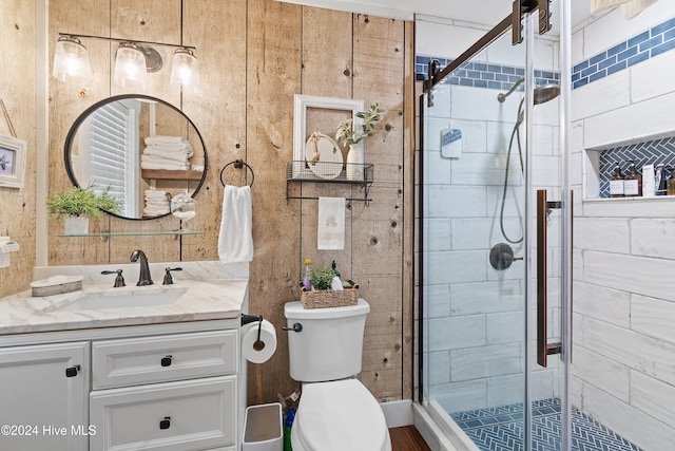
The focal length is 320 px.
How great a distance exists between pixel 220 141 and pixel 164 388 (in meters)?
1.16

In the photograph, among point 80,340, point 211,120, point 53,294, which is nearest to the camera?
point 80,340

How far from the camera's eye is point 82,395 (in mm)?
1063

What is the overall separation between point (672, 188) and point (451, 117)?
109 cm

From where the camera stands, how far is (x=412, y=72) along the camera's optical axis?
1929 millimetres

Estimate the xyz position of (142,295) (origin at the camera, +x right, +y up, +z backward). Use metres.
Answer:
(-0.87, -0.31, -1.45)

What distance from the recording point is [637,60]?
1.71 meters

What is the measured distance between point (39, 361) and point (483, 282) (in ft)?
5.53

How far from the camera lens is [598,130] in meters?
1.90

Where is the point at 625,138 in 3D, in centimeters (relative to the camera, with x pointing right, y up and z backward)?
(154, 46, -173)

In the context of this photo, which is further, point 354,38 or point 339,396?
point 354,38

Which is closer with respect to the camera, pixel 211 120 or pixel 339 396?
pixel 339 396

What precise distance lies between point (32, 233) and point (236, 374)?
3.89ft

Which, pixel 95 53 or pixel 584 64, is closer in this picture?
pixel 95 53

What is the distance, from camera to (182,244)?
1675 millimetres

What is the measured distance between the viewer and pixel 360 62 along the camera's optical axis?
1862 mm

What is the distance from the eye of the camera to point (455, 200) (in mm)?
1670

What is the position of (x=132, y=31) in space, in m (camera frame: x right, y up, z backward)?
(-1.02, 0.97, -1.61)

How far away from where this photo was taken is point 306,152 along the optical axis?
176 centimetres

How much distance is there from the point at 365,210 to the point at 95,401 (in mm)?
1421

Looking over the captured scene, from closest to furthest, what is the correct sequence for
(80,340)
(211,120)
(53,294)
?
(80,340)
(53,294)
(211,120)

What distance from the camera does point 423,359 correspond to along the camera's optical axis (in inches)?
75.9

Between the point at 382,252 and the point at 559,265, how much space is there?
95 centimetres
